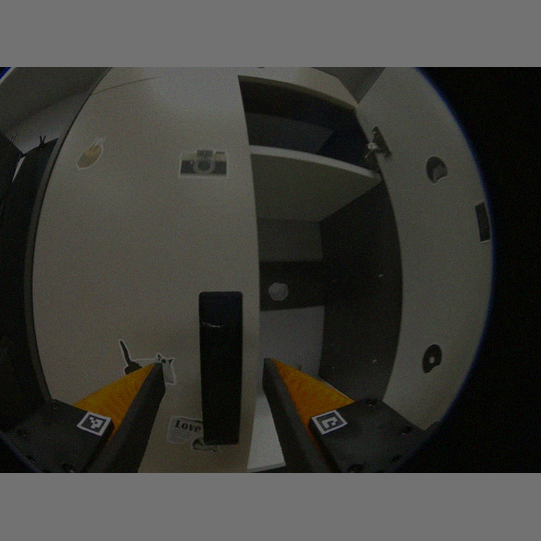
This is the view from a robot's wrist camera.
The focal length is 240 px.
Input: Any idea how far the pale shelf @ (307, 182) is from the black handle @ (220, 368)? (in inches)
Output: 12.6 inches
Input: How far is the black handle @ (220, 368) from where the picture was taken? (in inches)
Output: 5.4 inches
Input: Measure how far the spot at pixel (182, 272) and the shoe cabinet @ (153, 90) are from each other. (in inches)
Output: 11.4 inches
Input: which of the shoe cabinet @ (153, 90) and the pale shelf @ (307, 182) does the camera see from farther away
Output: the pale shelf
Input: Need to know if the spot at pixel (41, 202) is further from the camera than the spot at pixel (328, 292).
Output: no
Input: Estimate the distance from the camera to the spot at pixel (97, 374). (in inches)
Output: 5.4 inches
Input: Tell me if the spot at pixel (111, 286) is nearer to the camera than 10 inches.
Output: yes
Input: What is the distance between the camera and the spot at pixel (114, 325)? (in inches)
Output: 5.9 inches
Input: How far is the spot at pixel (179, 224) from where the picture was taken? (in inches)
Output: 7.0 inches
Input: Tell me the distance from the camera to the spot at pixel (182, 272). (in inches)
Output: 6.8 inches
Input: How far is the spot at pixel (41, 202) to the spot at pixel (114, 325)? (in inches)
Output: 6.4 inches
